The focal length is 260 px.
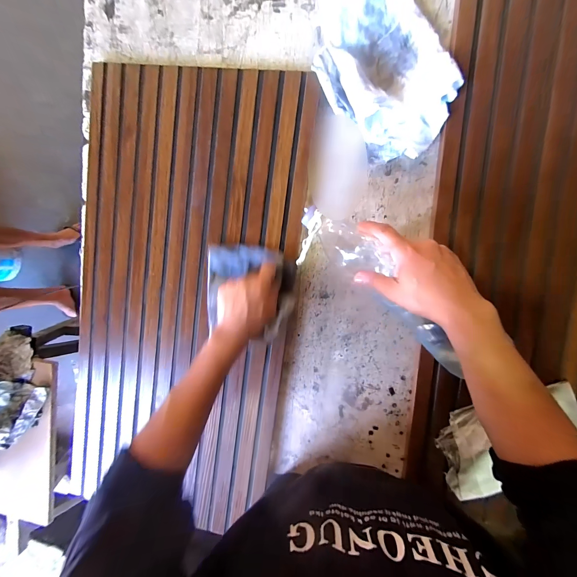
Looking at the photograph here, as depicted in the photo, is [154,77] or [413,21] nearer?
[413,21]

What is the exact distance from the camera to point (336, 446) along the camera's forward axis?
1.456ft

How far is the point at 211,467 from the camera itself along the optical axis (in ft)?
1.518

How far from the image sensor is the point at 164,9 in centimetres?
42.1

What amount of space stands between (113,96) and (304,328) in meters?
0.489

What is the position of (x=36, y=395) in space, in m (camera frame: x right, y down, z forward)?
(-0.738, 0.312, 0.770)

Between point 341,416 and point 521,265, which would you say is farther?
point 341,416

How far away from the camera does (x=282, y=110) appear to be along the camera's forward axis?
38.9cm

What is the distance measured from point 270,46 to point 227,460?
674 millimetres

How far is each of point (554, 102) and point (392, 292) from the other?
1.110 ft

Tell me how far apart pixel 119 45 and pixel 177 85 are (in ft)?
0.465

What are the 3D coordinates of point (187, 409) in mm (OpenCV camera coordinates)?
(-120, 143, 311)

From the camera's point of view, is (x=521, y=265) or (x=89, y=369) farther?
(x=89, y=369)

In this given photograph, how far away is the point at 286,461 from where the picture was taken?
455 mm

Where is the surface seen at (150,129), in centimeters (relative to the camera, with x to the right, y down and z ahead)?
(-22.5, -25.9, 42.8)

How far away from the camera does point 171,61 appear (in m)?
0.425

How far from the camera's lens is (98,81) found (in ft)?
1.416

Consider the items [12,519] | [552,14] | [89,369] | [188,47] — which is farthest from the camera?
[12,519]

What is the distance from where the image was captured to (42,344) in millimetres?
864

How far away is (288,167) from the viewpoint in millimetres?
396

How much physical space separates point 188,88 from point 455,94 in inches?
15.15

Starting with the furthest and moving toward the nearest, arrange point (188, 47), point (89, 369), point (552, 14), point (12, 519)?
point (12, 519) > point (89, 369) > point (188, 47) > point (552, 14)

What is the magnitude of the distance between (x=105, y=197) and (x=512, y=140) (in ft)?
2.032
